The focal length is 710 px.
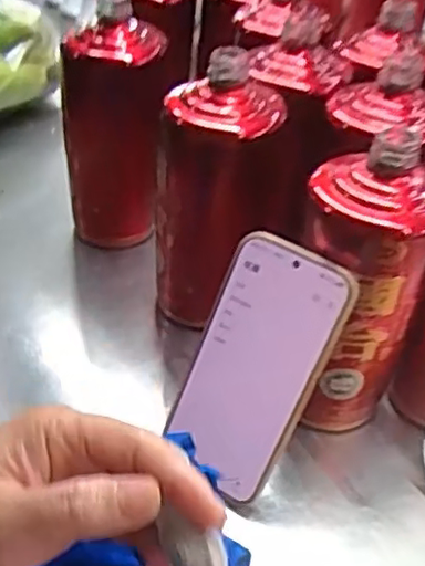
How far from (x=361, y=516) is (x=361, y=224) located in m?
0.186

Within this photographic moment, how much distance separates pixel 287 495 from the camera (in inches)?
17.85

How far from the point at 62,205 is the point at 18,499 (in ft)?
1.770

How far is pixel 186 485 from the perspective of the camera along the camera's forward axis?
0.257 m

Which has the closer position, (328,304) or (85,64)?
(328,304)

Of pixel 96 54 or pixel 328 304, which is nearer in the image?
pixel 328 304

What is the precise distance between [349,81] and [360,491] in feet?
0.960

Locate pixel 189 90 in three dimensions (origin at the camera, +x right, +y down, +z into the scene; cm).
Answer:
(-1.7, -12.6, 50.5)

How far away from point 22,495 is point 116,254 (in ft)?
1.370

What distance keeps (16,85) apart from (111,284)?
0.274 m

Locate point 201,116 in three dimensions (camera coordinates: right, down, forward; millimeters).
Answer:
(-8, -106, 490)

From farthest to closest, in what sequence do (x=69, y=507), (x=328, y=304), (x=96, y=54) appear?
(x=96, y=54) > (x=328, y=304) > (x=69, y=507)

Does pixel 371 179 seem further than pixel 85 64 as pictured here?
No

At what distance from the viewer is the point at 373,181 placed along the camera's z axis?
1.370 feet

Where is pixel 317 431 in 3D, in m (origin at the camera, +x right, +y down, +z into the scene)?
(0.073, 0.105, 0.501)

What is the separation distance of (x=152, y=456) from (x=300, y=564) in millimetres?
236

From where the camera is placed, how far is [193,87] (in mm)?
503

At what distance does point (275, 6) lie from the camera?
0.636 m

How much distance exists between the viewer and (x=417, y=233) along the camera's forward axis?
41.1 centimetres

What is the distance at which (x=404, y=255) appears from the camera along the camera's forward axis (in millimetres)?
407

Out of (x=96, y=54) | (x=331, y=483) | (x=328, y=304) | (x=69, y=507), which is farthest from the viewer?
(x=96, y=54)

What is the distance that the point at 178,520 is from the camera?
257 millimetres

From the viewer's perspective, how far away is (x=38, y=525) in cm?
23.9
